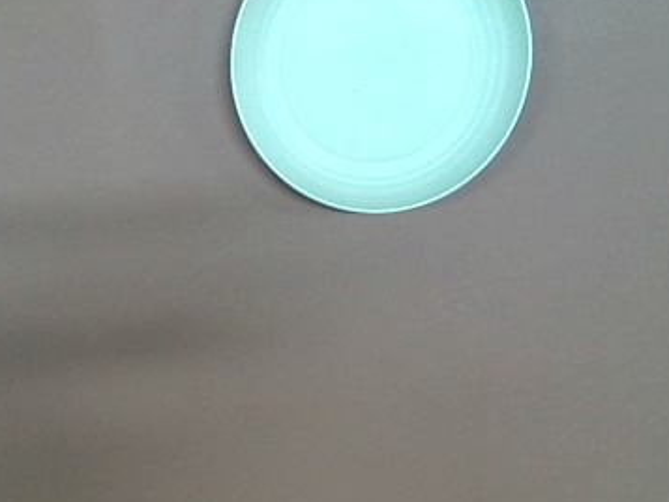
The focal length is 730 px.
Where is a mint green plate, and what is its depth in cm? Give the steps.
Location: (383, 38)
Edge pixels: (231, 58), (531, 58)
Size in the image = 531 − 231 = 300 px
Actual size ≈ 22.6 cm
Distance from the camera = focal length × actual size / size in the image = 730 × 22.6 / 300 = 55.0 cm
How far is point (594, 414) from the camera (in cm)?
63.1
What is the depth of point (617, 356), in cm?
61.7
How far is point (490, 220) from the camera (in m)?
0.59
